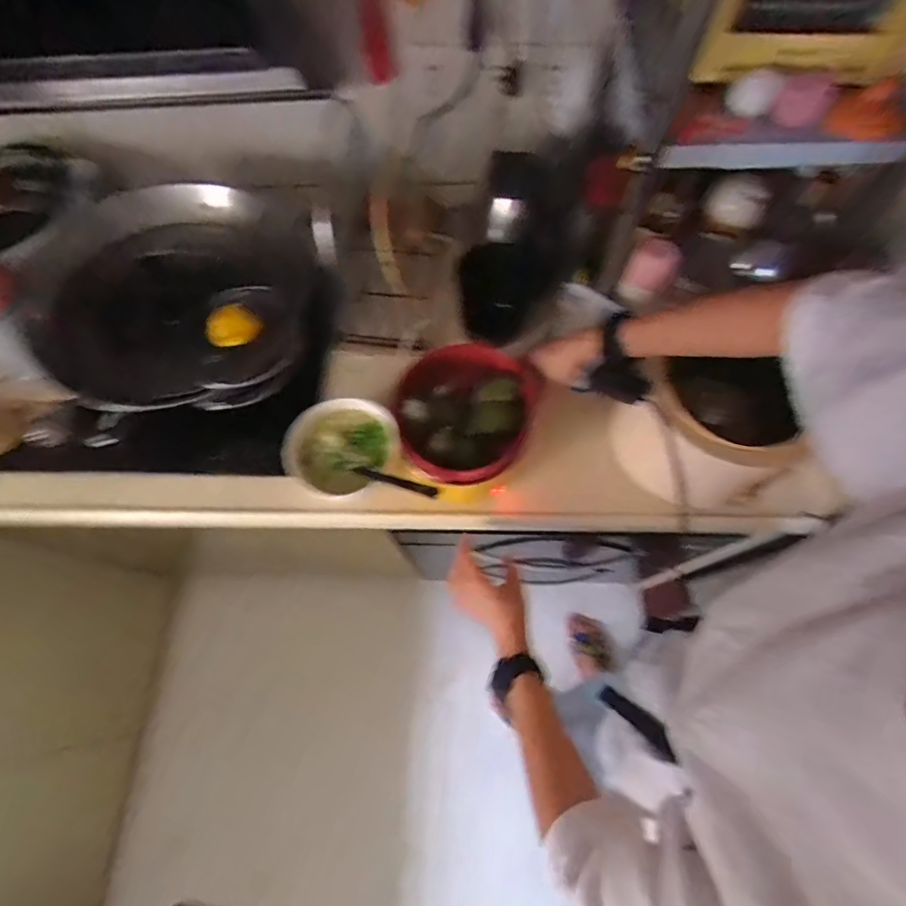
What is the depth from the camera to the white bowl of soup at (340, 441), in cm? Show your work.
Opposite edges: (281, 448), (399, 447)
Real size parallel to the image plane ≈ 16.4 cm
Apparent size = sqrt((399 - 281)^2 + (448 - 447)^2) = 118 px
Focal length ≈ 480 px
Depth = focal length * real size / apparent size = 480 * 16.4 / 118 = 66.7 cm
